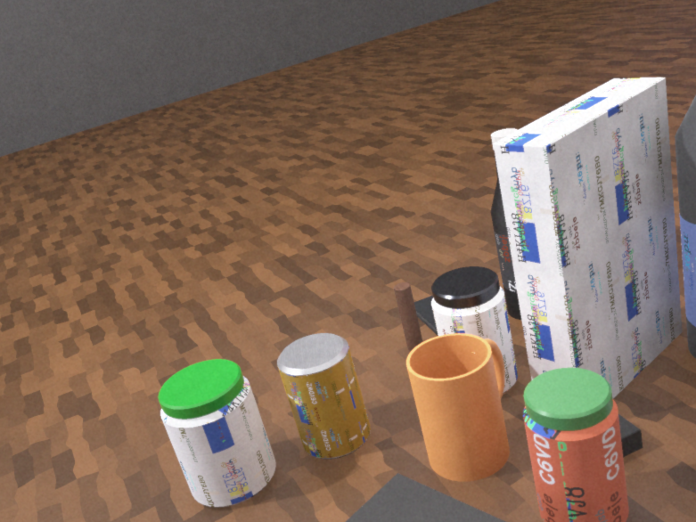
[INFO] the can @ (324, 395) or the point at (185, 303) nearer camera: The can @ (324, 395).
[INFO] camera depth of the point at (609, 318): 28.0 inches.
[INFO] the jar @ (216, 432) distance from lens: 27.2 inches.
